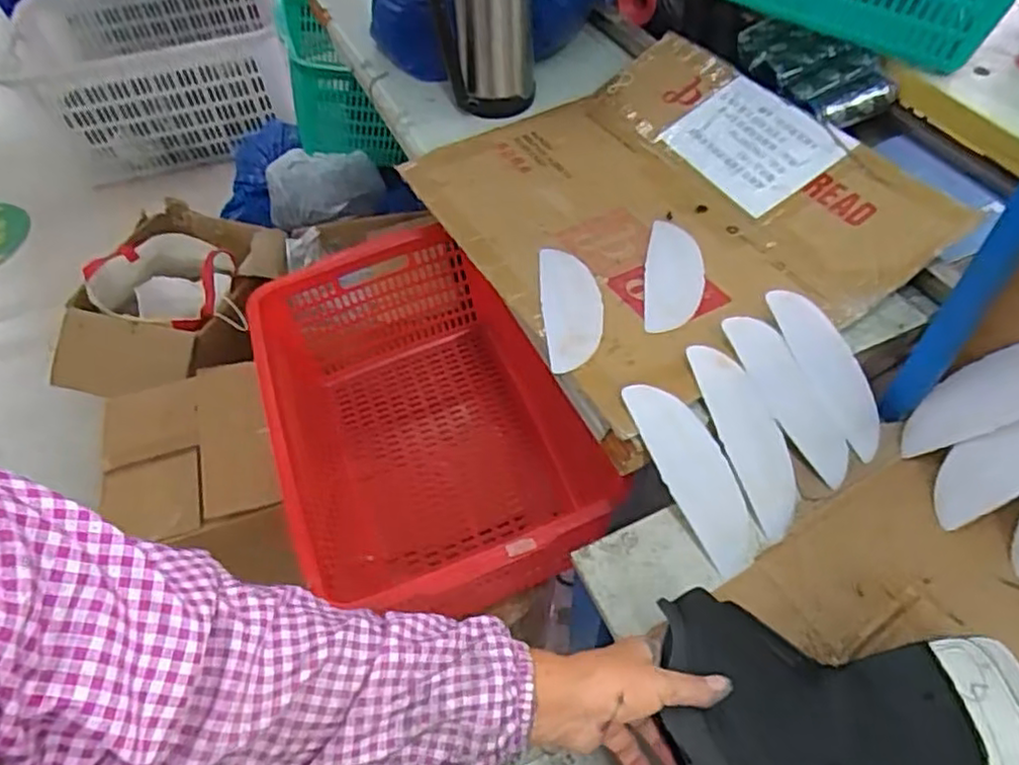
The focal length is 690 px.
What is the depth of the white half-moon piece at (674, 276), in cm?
78.2
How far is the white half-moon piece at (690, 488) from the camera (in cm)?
65.6
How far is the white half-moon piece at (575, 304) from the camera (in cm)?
75.5
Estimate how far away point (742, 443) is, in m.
0.66
